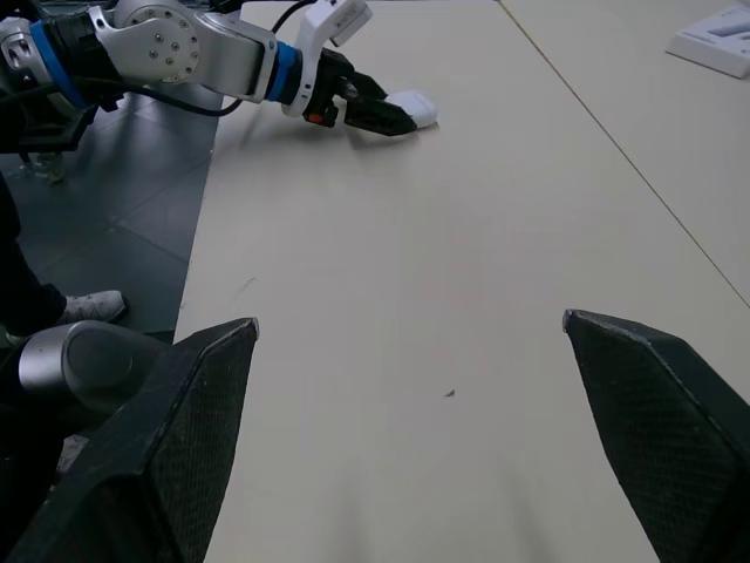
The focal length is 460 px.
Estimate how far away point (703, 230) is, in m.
0.367
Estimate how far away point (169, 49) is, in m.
0.332
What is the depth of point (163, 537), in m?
0.061
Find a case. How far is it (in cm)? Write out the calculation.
Position in the image: (414, 108)
Edges: (398, 92), (434, 123)
Size in pixels = √((434 - 398)² + (123 - 92)²) = 48 px
Physical size ≈ 4.9 cm
Distance from the camera = focal length · physical size / size in pixels = 460 · 4.9 / 48 = 47.0 cm
